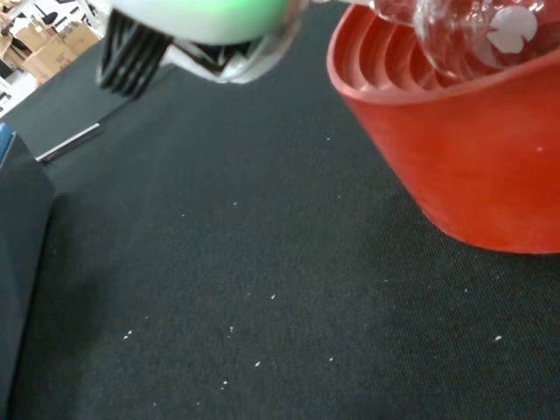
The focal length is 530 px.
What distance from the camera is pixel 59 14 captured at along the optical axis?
13.966 feet

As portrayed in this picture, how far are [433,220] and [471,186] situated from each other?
0.030 m

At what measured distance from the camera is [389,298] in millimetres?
143

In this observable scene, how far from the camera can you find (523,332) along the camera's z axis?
11.7cm

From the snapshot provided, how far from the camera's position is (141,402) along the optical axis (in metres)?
0.174

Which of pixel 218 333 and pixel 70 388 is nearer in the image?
pixel 218 333

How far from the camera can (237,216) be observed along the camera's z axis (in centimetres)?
21.7

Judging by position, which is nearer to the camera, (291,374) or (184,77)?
(291,374)

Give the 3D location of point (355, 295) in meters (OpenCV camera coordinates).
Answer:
(0.021, 0.024, 0.151)

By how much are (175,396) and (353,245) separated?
7.2 centimetres

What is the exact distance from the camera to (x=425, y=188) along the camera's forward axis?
0.437 feet

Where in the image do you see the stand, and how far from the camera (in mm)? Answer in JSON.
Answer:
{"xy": [465, 157], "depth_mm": 113}

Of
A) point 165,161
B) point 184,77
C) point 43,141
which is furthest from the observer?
point 43,141

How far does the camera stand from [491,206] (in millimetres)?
121

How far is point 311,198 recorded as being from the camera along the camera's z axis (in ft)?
0.641

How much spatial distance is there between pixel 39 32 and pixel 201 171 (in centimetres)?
431.8

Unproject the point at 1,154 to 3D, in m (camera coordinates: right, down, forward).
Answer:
(-0.169, -0.034, 0.324)

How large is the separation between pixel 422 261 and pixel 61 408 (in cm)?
14.2
